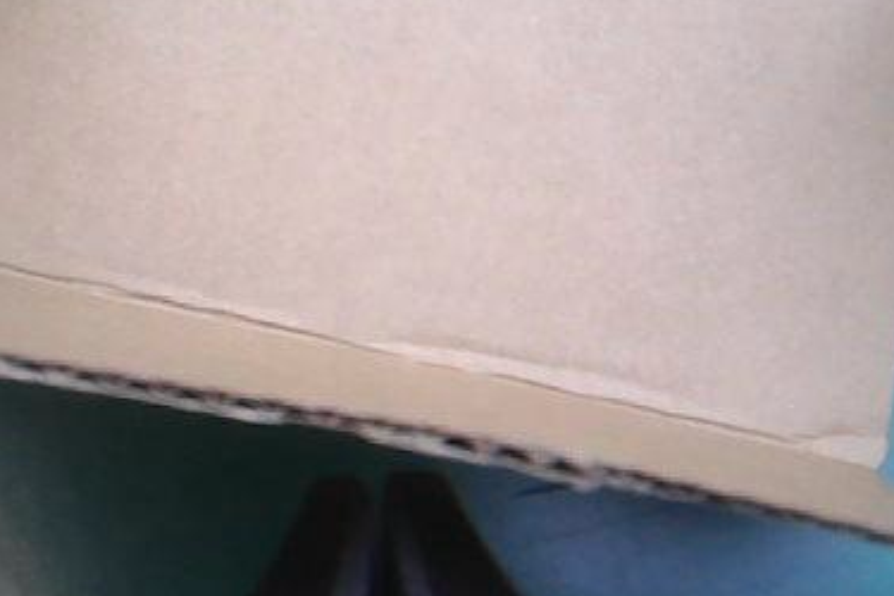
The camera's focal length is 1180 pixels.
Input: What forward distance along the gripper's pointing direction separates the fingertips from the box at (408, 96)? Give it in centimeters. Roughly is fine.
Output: 10 cm.
